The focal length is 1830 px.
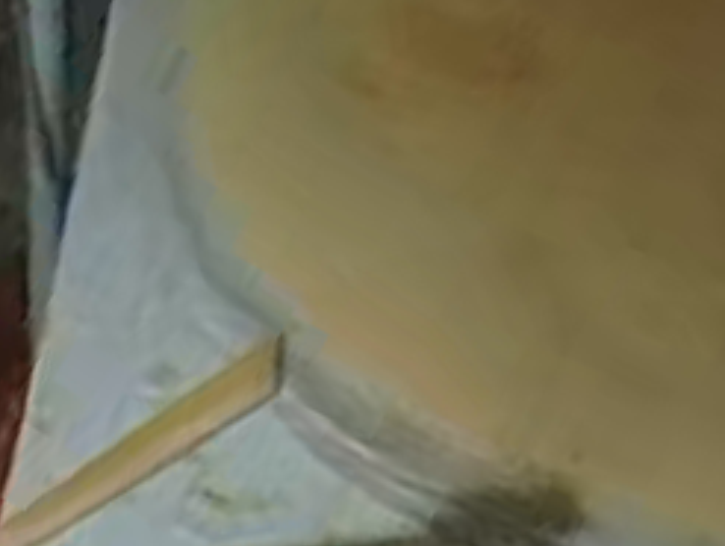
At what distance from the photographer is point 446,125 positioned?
1128mm

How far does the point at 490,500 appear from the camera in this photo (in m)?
0.885

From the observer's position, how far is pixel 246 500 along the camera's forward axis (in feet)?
2.950

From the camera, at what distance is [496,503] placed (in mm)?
884

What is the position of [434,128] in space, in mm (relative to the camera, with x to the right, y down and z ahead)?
(44, -89, 1133)

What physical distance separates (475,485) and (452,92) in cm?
29.9

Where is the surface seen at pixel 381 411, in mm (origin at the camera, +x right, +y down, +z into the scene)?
(9, 68, 914)

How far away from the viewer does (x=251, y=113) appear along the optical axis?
114.7 centimetres

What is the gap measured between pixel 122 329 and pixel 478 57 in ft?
0.939

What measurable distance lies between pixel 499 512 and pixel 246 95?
1.191 feet

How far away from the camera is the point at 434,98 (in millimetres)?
1107

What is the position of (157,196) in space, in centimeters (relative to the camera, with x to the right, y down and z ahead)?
(-10.7, -4.0, 95.2)

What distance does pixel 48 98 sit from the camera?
142.1 centimetres

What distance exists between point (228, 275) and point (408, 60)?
21.4 centimetres

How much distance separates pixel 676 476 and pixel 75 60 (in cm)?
56.6

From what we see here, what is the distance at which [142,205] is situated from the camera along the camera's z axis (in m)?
0.946

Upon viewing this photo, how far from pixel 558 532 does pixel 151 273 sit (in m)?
0.241

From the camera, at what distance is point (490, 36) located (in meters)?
1.074
